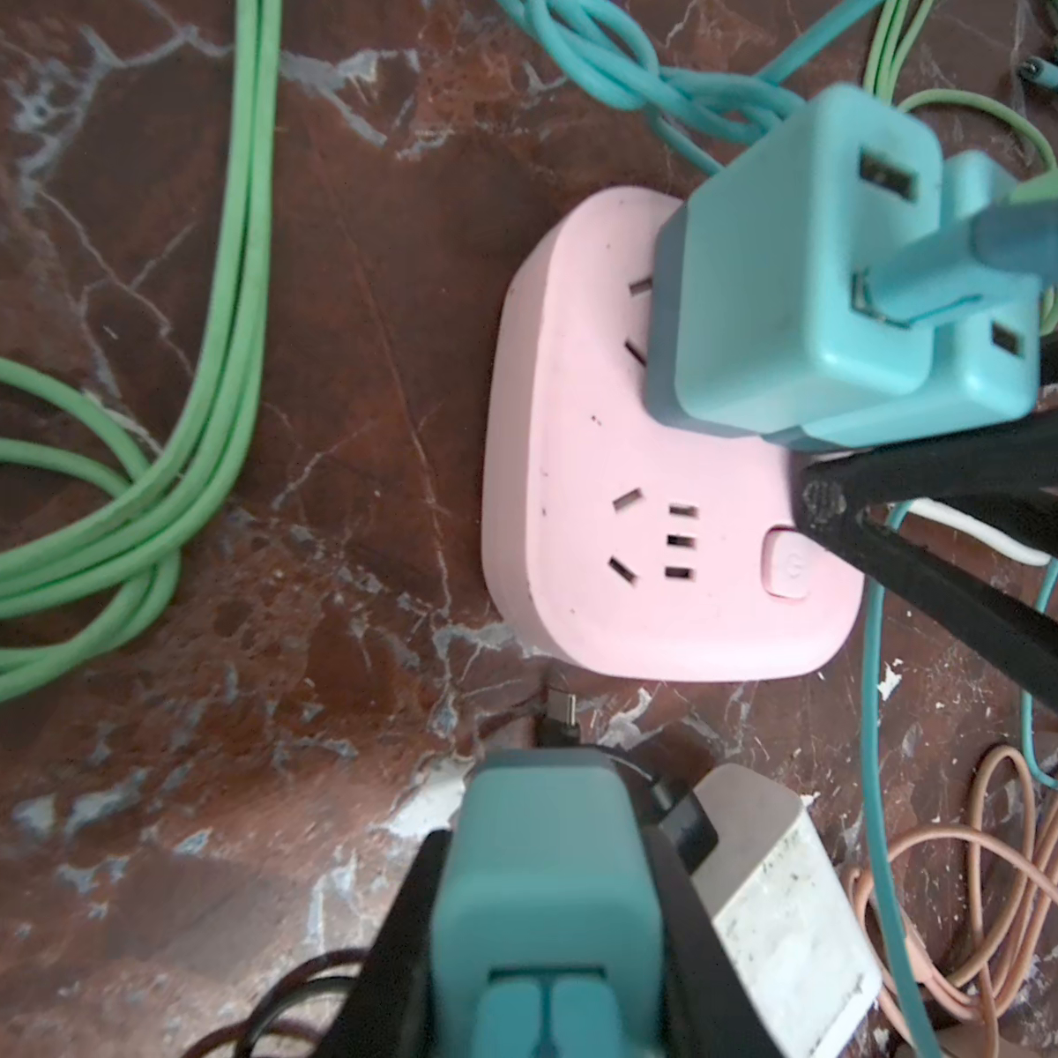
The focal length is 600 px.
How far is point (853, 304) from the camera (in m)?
0.084
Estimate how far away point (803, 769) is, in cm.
18.5
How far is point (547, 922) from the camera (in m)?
0.064
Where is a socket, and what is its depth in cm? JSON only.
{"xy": [637, 519], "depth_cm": 12.3}
